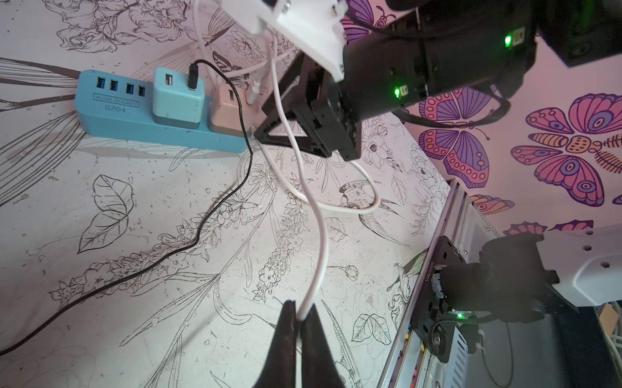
Q1. Which sits further from the lens, pixel x=86, y=81 or pixel x=361, y=377?
A1. pixel x=361, y=377

Q2. I'd like to know how much farther pixel x=115, y=171 is than pixel x=123, y=346 from where the camera is. Give it in cm.
A2. 3.6 cm

Q3. Depth of pixel x=270, y=193 from the viewer, in cm?
A3. 28.3 cm

Q4. which one is more distant pixel x=502, y=13 or pixel x=523, y=355
A4. pixel x=523, y=355

